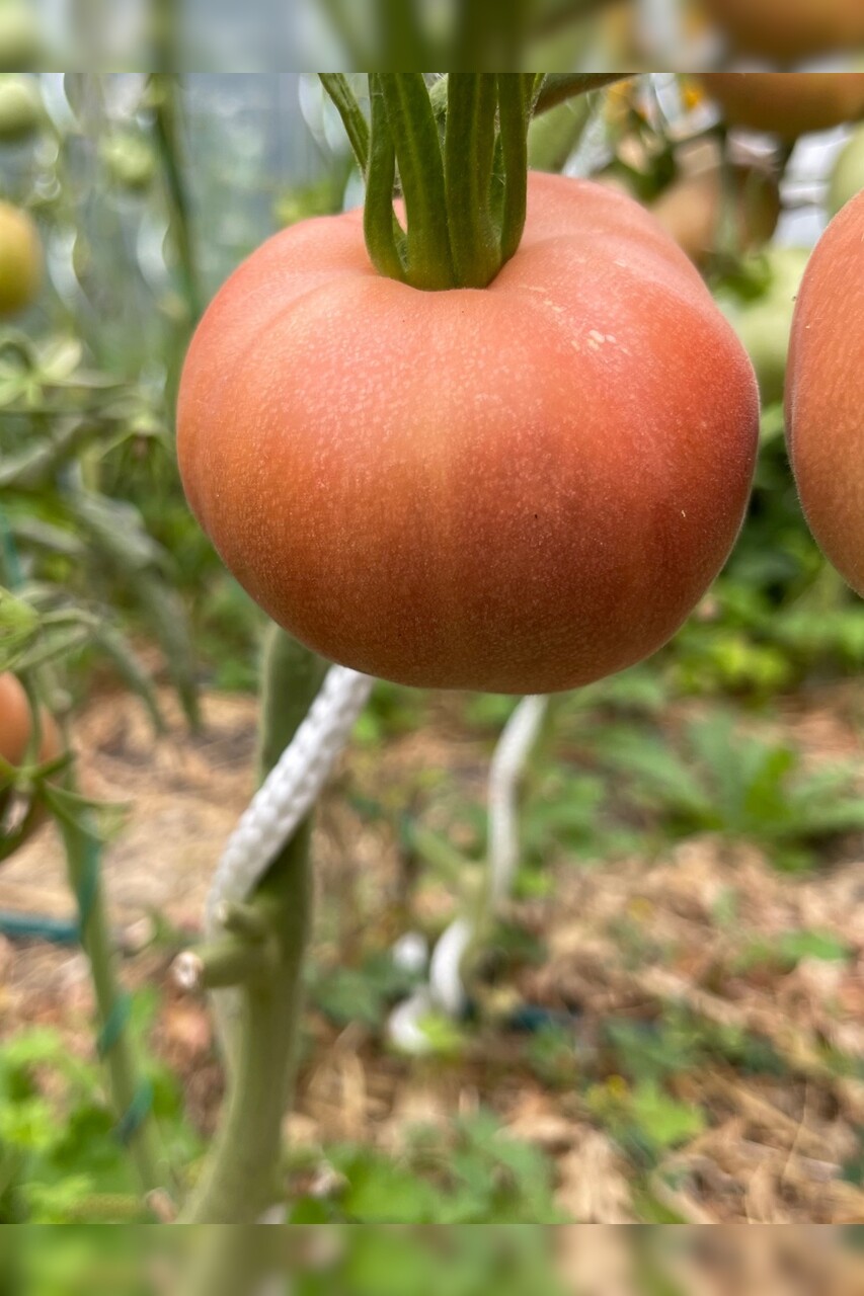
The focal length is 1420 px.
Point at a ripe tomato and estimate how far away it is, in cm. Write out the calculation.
Position in the image: (474, 446)
Edges: (181, 450), (754, 442)
Apparent size = √((754 - 181)² + (450 - 442)²) = 573 px
Real size ≈ 8.8 cm
Depth = focal length · real size / apparent size = 1420 · 8.8 / 573 = 21.8 cm
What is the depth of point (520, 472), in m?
0.212
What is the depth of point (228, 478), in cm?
22.3
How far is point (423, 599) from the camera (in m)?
0.219
